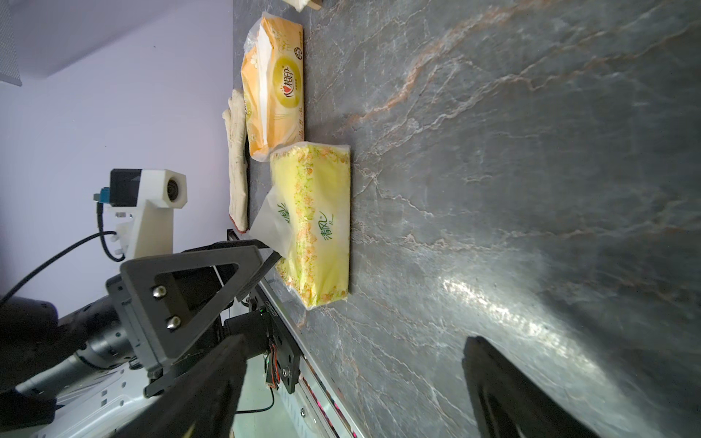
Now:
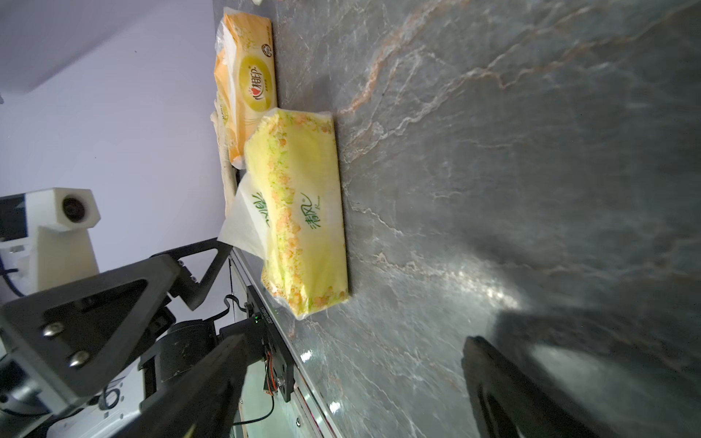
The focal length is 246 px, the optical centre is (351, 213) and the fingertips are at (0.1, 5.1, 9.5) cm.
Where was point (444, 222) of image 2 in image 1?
[475, 201]
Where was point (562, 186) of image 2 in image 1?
[581, 166]
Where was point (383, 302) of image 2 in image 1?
[409, 279]
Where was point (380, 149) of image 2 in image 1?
[414, 142]
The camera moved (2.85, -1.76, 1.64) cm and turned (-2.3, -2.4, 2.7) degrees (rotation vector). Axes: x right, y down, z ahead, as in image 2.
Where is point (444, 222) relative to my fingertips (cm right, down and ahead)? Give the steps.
Match in image 1: (475, 201)
Lens distortion: small
With the camera's turn undone = (475, 201) rotated by (2.3, 2.4, -2.7) degrees = (488, 184)
Shift in x = 488 - 444 = 44 px
Pixels from centre = 488 - 351 = 137 px
Depth = (focal length · move right - pixels from centre · move ahead) / shift = (246 · 2.85 - 137 · 1.64) / 44 = (701.1 - 224.68) / 44 = 476.42 / 44 = 10.8 cm
Right of the camera = (x - centre x) · depth / focal length = (444 - 351) · 10.8 / 246 = 4.1 cm
Down from the camera = (y - centre y) · depth / focal length = (222 - 213) · 10.8 / 246 = 0.4 cm
From the fingertips = (right, down, depth) - fingertips = (4.1, 0.4, 10.8) - (0.1, 5.1, 9.5) = (4.0, -4.7, 1.3) cm
If I closed now, would that point be between the fingertips? no
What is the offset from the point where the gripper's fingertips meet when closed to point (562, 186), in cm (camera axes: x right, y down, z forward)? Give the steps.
Match in image 1: (581, 166)
Lens distortion: small
With the camera's turn undone = (581, 166) rotated by (2.3, 2.4, -2.7) degrees = (601, 142)
Shift in y = 142 - 186 = -44 px
Pixels from centre = 142 - 213 = -71 px
Depth = (focal length · move down - pixels from centre · move ahead) / shift = (246 · (-1.76) - (-71) · 1.64) / (-44) = (-432.96 - (-116.44)) / (-44) = -316.52 / (-44) = 7.2 cm
Right of the camera = (x - centre x) · depth / focal length = (562 - 351) · 7.2 / 246 = 6.2 cm
Down from the camera = (y - centre y) · depth / focal length = (186 - 213) · 7.2 / 246 = -0.8 cm
From the fingertips = (right, down, depth) - fingertips = (6.2, -0.8, 7.2) - (0.1, 5.1, 9.5) = (6.1, -5.9, -2.3) cm
If I closed now, would that point be between the fingertips? no
